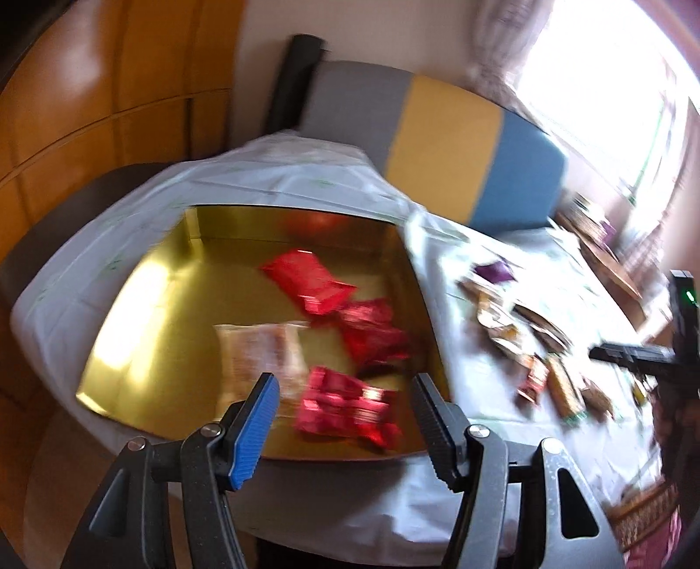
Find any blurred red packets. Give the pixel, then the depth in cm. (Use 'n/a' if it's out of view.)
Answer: <346, 409>, 19cm
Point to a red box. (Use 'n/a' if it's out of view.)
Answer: n/a
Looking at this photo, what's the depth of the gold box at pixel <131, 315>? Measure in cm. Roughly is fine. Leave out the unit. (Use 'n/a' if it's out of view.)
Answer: 20
